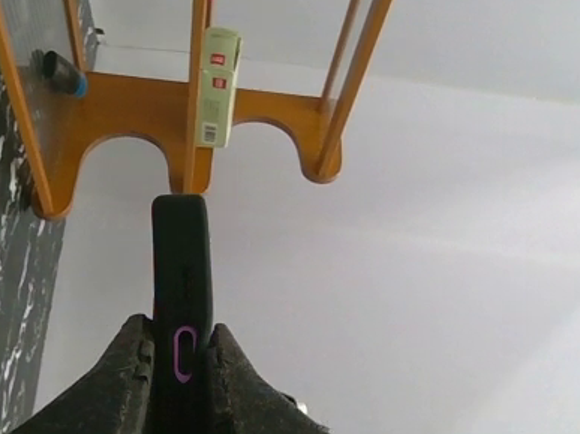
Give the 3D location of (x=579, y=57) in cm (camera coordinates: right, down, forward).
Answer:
(36.3, -20.1, 90.0)

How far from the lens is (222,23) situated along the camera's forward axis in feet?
2.86

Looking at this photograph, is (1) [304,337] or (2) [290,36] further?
(2) [290,36]

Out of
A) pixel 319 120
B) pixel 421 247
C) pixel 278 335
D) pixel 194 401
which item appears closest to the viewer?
pixel 194 401

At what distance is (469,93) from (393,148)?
0.468 ft

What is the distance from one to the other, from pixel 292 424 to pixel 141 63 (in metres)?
0.89

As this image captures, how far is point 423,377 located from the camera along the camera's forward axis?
2.741 feet

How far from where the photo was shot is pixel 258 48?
3.026 ft

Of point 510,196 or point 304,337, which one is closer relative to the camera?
point 304,337

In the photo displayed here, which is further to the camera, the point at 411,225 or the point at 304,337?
the point at 411,225

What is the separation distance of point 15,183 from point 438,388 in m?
0.56

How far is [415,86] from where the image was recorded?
96.7cm

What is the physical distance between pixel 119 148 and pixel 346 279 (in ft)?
1.16

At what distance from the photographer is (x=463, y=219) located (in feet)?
2.98

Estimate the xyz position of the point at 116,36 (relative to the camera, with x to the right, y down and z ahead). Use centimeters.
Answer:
(-24.2, -25.0, 88.9)

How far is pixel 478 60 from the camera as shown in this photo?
0.92m

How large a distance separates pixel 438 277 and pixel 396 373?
0.14m

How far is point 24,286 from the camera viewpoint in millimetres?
630

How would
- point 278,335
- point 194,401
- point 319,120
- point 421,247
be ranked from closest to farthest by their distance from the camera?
point 194,401, point 319,120, point 278,335, point 421,247

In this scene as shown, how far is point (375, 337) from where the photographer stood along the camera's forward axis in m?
0.84

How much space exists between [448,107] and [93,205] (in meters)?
0.51

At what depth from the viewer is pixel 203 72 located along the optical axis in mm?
582

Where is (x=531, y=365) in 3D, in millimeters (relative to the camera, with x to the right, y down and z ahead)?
(299, 189, 855)
